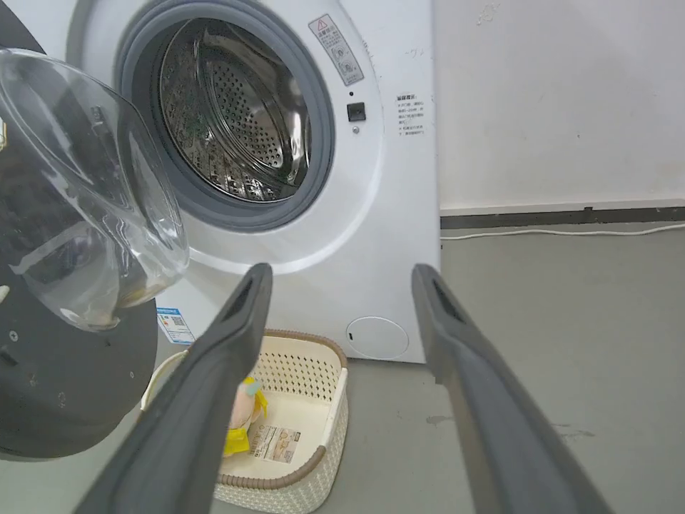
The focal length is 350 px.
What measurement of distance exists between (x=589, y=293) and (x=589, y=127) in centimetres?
40.9

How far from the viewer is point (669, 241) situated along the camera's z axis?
0.87 meters

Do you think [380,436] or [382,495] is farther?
[380,436]

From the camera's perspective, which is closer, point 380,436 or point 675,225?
point 380,436

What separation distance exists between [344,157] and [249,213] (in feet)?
0.68

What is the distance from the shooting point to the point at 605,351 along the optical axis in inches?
25.61

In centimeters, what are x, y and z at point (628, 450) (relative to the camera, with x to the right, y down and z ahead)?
(41.6, 28.2, 50.6)

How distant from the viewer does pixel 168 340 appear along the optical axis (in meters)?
0.82

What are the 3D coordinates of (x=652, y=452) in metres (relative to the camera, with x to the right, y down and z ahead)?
(0.445, 0.282, 0.496)

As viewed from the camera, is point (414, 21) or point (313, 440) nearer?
point (414, 21)

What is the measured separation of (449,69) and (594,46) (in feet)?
1.02

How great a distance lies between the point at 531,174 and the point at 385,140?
690 mm

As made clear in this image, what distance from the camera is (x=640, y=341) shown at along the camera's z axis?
2.140ft

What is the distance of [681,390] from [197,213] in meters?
0.86

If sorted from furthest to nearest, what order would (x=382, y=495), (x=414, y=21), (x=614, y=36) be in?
(x=614, y=36)
(x=382, y=495)
(x=414, y=21)

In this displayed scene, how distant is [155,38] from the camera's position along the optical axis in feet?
1.51

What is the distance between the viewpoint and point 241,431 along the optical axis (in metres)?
0.52

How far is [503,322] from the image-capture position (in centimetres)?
75.3

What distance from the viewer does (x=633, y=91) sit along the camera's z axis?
0.79 m

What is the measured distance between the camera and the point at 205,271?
2.111ft

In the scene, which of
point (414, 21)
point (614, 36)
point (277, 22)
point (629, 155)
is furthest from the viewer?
point (629, 155)

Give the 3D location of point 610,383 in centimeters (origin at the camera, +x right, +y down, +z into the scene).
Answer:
(45.4, 21.5, 59.6)
